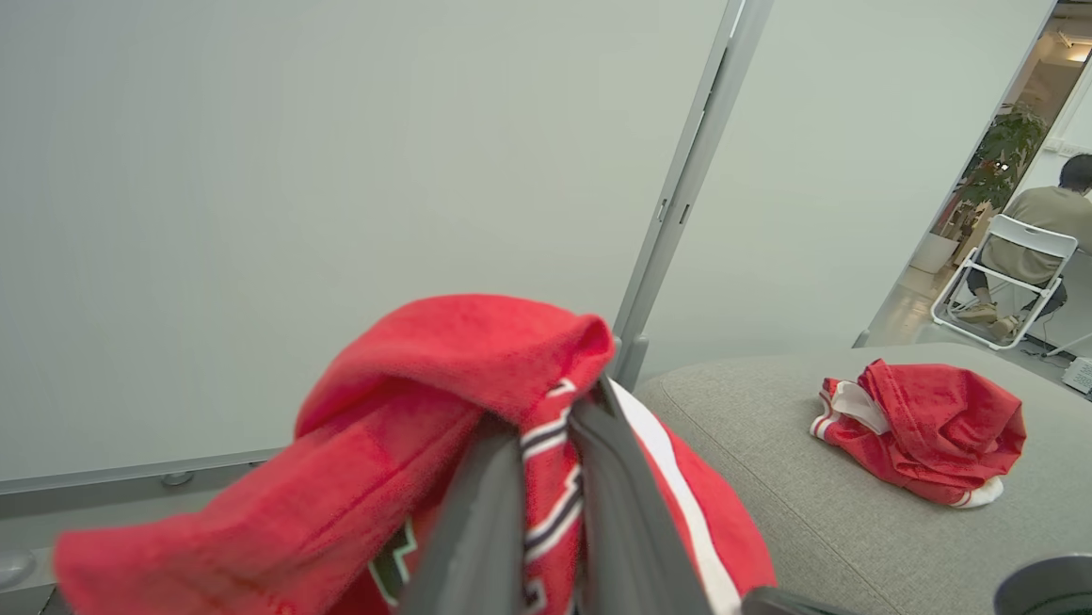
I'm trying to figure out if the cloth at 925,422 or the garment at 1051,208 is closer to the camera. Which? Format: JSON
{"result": "cloth"}
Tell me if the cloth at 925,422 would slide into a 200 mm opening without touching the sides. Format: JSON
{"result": true}
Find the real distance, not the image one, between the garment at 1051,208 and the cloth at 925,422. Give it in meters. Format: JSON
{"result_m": 2.891}
